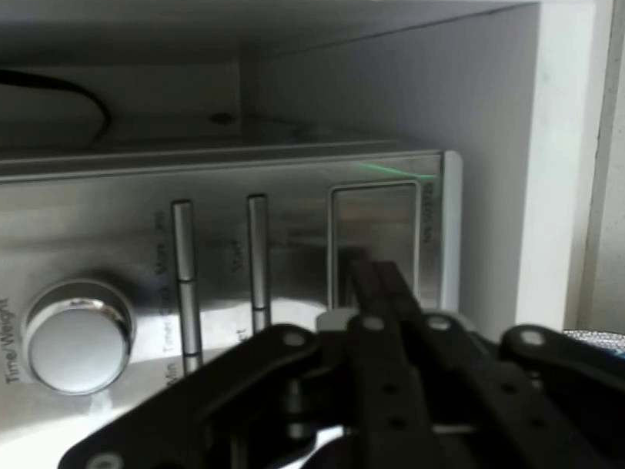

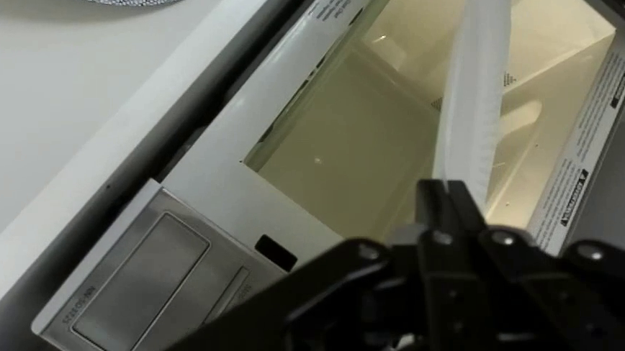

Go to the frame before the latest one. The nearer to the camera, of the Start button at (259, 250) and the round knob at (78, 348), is the round knob.
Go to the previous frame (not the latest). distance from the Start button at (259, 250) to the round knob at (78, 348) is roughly 2.2 inches
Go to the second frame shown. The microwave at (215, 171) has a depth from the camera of 12.8 inches.
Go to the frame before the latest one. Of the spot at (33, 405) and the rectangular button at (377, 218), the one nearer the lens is the spot at (33, 405).
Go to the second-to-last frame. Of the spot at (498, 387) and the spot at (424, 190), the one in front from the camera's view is the spot at (498, 387).
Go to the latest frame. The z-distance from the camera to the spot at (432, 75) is 26.4 inches.
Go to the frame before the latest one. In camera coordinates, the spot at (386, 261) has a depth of 6.5 inches.
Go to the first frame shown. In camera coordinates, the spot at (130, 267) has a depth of 5.9 inches.
